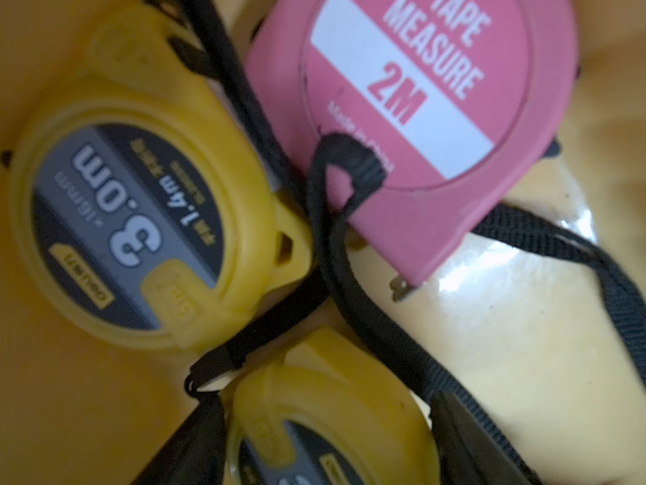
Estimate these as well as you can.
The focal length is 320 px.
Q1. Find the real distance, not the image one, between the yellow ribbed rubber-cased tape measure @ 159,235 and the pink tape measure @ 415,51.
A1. It comes to 5.8 cm.

